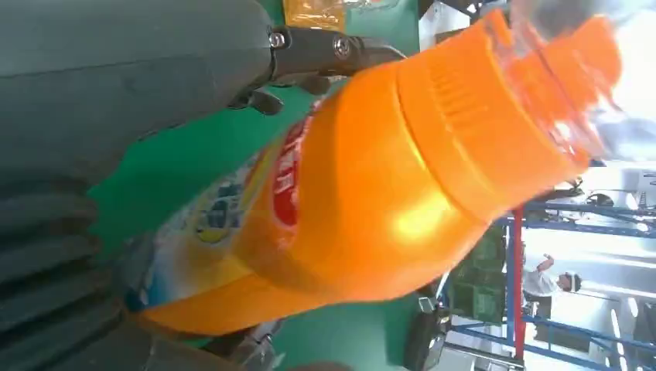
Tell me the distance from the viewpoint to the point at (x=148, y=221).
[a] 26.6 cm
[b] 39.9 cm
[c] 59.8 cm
a

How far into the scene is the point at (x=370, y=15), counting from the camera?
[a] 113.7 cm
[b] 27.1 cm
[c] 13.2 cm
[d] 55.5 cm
d

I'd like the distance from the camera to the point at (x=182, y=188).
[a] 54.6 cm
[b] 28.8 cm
b

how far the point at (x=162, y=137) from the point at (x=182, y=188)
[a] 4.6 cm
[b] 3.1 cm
a

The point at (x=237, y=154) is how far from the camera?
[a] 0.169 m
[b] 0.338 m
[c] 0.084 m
b

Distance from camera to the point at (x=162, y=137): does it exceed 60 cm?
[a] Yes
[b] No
b

